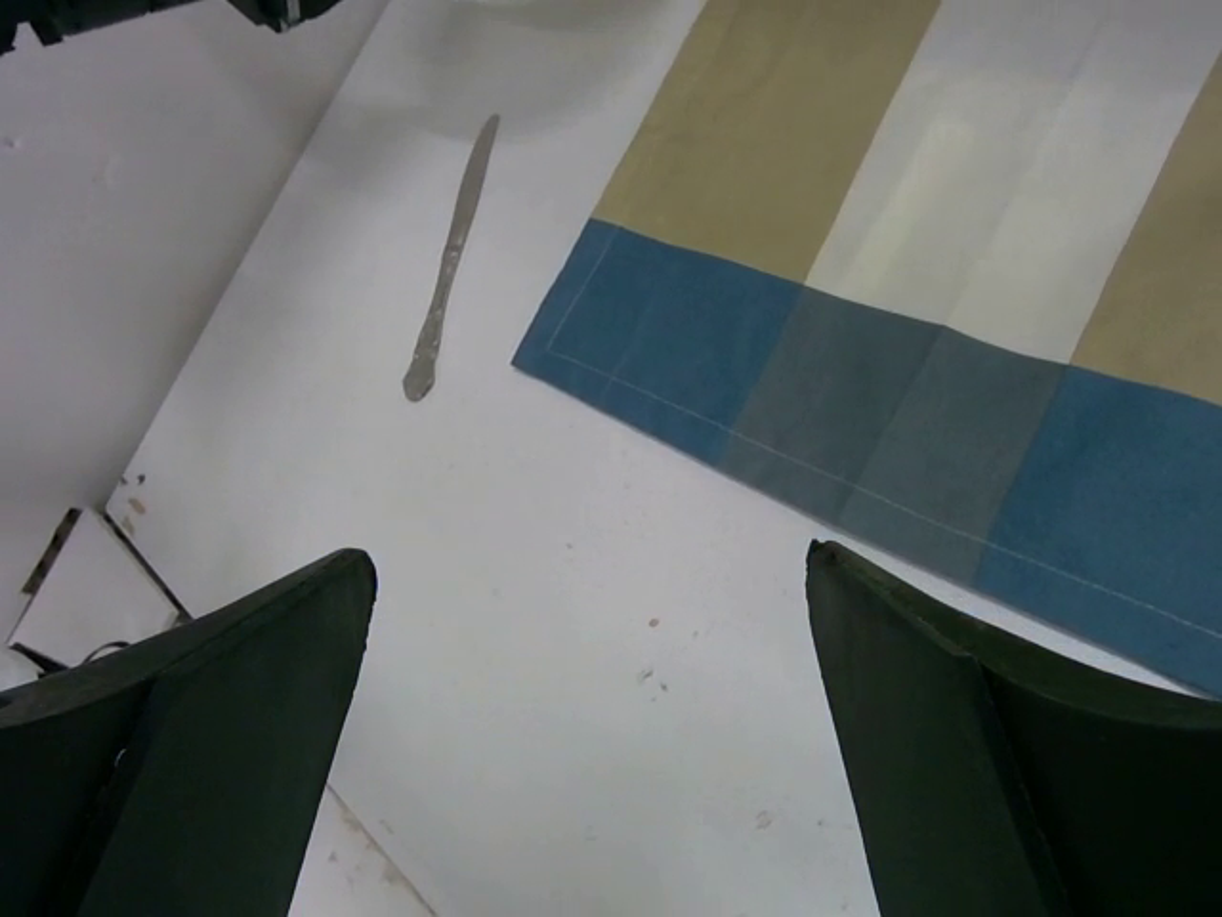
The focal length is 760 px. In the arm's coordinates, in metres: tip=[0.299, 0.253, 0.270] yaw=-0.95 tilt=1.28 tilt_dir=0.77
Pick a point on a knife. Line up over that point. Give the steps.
Knife: pixel (422, 373)
Where the gripper would land: (849, 671)
Gap right in the image ~ -0.267 m
Gap up in the image ~ 0.218 m
Image right, in the arm's axes = (cos(yaw), sin(yaw)) = (cos(-0.95), sin(-0.95)) = (0.582, -0.813)
Image up, in the arm's axes = (-sin(yaw), cos(yaw)) = (0.813, 0.582)
Move = gap right * image right + gap up * image up = -0.267 * (0.582, -0.813) + 0.218 * (0.813, 0.582) = (0.022, 0.344) m
New position = tip + move = (0.299, 0.253) + (0.022, 0.344) = (0.321, 0.597) m
Length of the move = sqrt(0.022**2 + 0.344**2) = 0.345 m
Lined up to begin with (within 0.02 m)? 0.345 >= 0.02, so no
